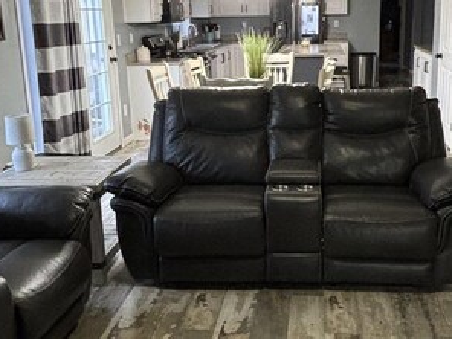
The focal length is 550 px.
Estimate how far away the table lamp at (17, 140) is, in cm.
310.0
